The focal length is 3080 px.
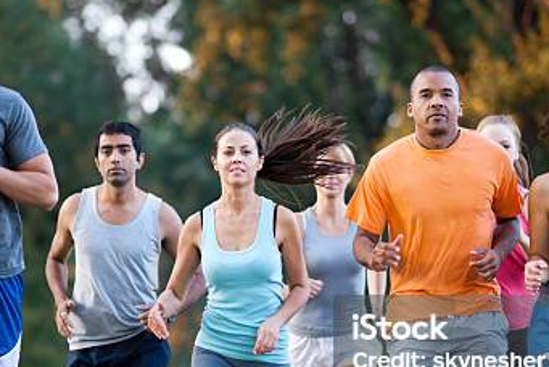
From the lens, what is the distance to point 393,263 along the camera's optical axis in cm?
1595

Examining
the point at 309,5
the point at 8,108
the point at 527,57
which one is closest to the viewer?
the point at 8,108

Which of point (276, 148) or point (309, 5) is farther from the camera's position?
point (309, 5)

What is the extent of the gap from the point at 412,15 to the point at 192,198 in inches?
1075

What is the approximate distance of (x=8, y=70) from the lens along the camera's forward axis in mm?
75181

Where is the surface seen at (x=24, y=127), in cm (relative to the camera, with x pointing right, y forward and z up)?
(-132, 1626, 29)

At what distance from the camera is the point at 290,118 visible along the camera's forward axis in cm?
2021

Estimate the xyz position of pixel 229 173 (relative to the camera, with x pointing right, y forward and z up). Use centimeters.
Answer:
(-25, 1710, 6)

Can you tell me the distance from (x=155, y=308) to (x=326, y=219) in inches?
197

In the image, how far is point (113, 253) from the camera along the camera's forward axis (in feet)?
59.0

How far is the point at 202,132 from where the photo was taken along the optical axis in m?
75.6

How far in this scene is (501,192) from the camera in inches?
648

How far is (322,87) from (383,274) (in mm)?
43184

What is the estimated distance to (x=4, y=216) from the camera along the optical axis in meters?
16.1

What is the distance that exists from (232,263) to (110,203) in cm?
184

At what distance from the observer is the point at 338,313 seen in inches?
828

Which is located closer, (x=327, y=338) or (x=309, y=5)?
(x=327, y=338)

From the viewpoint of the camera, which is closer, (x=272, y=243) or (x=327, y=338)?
(x=272, y=243)

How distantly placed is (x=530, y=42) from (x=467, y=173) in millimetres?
26652

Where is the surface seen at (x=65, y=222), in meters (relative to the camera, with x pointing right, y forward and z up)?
(-1.26, 18.50, -0.24)

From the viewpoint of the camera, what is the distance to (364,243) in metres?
16.5

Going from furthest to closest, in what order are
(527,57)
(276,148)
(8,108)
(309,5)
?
(309,5)
(527,57)
(276,148)
(8,108)

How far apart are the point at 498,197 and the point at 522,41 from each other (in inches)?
1080
